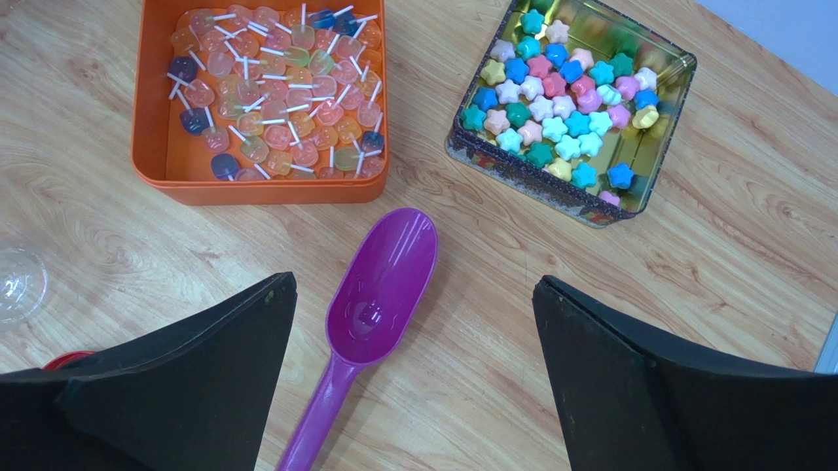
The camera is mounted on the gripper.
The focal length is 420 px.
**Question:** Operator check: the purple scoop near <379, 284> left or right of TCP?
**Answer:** left

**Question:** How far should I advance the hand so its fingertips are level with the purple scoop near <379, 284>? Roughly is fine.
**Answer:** approx. 10 centimetres

